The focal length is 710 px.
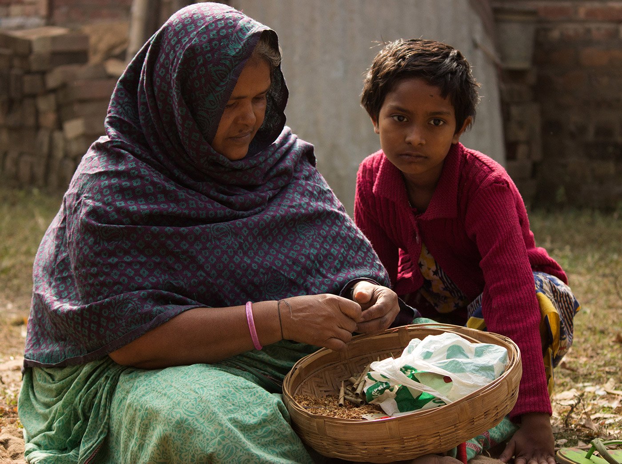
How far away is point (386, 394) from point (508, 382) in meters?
0.36

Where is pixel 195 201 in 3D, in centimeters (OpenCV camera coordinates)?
(-38, -10, 232)

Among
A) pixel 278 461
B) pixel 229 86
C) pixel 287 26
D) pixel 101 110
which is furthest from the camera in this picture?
pixel 101 110

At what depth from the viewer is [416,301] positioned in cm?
320

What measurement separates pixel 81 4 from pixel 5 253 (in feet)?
12.2

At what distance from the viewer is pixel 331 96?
236 inches

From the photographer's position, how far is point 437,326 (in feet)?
7.97

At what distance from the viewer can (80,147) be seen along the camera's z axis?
7508 millimetres

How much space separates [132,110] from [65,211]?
415 mm

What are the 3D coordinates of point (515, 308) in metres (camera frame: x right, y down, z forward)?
(0.74, 0.28, 2.57)

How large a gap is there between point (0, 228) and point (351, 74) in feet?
10.9

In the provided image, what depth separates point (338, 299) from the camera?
227 cm

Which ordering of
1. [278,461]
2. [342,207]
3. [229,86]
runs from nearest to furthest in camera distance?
[278,461], [229,86], [342,207]

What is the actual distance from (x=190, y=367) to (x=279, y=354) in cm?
42

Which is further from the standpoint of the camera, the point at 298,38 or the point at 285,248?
the point at 298,38

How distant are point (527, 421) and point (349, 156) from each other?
381 centimetres

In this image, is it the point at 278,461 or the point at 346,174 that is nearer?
the point at 278,461

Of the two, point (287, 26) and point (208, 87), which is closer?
point (208, 87)

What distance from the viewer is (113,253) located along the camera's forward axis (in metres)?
2.17

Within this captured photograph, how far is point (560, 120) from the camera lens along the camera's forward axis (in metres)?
7.25

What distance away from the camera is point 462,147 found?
9.41ft

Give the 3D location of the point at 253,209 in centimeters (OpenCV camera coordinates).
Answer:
(-20, -8, 247)

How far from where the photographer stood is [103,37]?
7.91 meters
